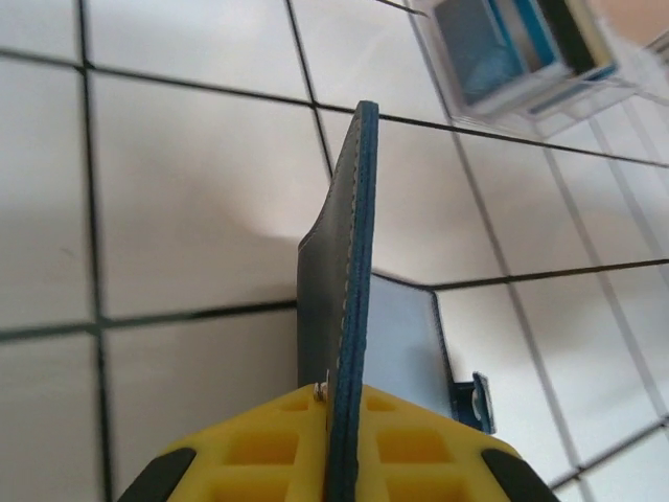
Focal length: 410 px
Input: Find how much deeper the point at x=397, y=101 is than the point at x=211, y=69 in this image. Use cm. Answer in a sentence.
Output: Subtracting the depth of the point at x=211, y=69 from that of the point at x=397, y=101 gives 5.8 cm.
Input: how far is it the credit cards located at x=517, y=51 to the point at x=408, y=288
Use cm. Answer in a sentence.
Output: The estimated distance from the point at x=408, y=288 to the credit cards located at x=517, y=51 is 16.5 cm.
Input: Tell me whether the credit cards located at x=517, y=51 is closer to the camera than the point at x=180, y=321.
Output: No.
